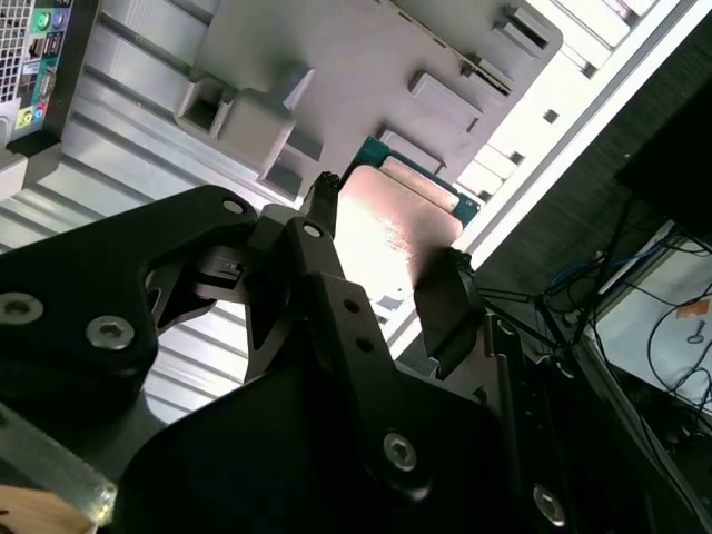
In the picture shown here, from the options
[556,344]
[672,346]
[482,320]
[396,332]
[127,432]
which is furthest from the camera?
[672,346]

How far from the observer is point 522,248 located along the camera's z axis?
1.337m

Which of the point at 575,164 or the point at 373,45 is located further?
the point at 575,164

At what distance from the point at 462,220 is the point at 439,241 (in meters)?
0.010

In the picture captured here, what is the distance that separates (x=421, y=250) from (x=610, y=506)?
0.088 metres

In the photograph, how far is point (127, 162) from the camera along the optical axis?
367mm

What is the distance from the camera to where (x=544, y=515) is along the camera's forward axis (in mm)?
65

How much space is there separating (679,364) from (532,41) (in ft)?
5.025

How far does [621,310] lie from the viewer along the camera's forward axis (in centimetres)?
129.5

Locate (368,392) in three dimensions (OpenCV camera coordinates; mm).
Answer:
(2, 20, 69)

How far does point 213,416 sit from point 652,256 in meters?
1.409

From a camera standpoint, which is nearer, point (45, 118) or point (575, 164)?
point (45, 118)

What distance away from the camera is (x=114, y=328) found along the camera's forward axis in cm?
6.5

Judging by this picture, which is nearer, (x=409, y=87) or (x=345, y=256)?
(x=345, y=256)

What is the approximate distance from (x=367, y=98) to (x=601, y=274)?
1074 mm

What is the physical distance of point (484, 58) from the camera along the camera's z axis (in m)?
0.314

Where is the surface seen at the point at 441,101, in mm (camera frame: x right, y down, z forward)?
(64, -119, 322)

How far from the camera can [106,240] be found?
78 mm

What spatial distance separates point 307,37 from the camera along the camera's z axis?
0.310 m

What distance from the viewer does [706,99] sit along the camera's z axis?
1.081 metres

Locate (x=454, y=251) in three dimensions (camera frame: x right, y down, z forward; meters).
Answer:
(0.034, -0.004, 0.149)

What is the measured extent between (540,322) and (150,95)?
1.236 meters

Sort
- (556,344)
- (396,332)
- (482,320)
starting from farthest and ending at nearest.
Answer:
(556,344), (396,332), (482,320)
